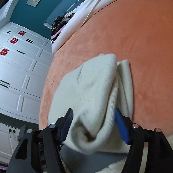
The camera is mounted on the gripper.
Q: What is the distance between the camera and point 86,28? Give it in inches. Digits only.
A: 21.4
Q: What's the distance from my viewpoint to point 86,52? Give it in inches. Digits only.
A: 14.3
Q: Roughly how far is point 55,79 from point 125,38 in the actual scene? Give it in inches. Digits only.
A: 19.7
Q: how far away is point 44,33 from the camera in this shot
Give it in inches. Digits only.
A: 64.0
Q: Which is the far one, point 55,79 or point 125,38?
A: point 55,79
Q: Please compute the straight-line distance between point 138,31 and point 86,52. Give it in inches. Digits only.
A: 9.8
